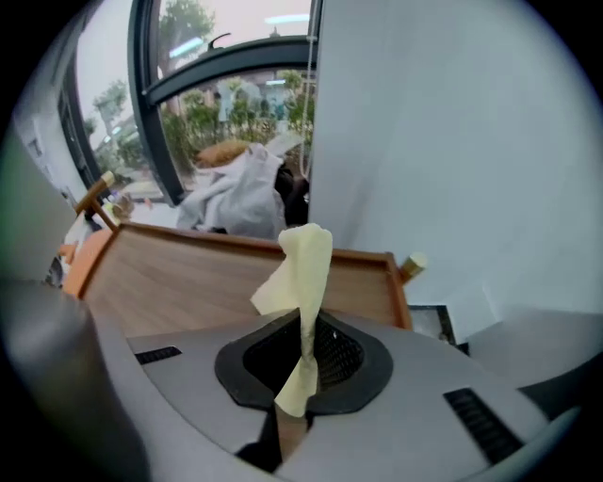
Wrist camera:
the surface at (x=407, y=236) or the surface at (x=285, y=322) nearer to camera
The surface at (x=285, y=322)
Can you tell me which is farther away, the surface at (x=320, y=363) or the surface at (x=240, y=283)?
The surface at (x=240, y=283)
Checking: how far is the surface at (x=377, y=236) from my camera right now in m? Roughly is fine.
~0.38 metres
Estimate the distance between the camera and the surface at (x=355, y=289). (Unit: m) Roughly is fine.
~0.17 metres
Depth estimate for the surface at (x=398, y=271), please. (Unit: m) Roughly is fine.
~0.17 metres
